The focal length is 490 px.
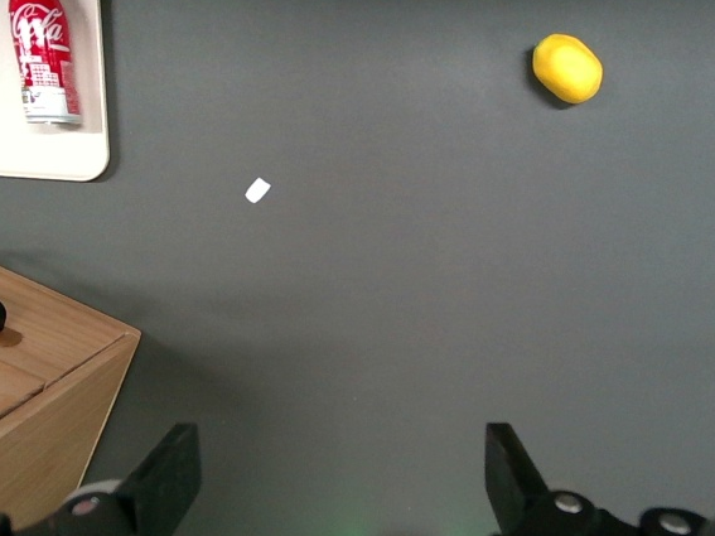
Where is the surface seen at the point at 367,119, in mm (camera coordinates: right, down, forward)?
(12, -171, 555)

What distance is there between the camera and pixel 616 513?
0.666 m

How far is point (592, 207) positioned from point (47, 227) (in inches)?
25.93

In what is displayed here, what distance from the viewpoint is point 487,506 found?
0.668 m

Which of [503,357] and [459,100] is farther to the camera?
[503,357]

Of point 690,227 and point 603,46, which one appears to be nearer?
point 603,46

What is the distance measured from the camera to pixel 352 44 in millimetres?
537

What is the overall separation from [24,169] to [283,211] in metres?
0.311

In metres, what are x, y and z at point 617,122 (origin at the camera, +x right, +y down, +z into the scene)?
(0.298, -0.167, 0.547)

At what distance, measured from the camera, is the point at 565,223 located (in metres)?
0.575

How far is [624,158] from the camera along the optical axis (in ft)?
1.823

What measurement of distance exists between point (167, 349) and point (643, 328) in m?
0.607

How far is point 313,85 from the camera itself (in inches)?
21.59

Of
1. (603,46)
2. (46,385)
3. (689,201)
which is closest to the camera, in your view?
(46,385)

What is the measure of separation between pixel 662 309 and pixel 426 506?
0.406 meters

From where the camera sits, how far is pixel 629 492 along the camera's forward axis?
0.658 m

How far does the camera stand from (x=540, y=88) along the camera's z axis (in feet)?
1.776
